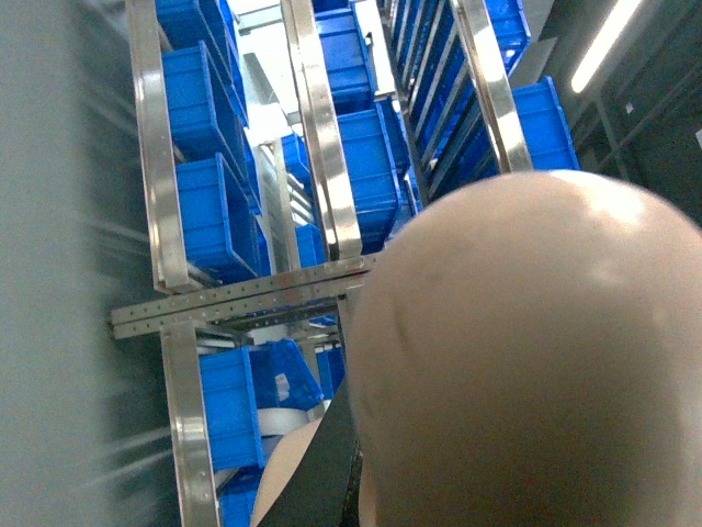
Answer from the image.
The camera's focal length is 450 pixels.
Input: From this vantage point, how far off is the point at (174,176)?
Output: 1.43 m
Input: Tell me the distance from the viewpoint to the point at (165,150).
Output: 1.45 m
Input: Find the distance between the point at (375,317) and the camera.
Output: 0.06 m
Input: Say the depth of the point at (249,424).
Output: 1.30 m
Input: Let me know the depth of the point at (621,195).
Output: 0.06 m
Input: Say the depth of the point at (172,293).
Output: 1.44 m
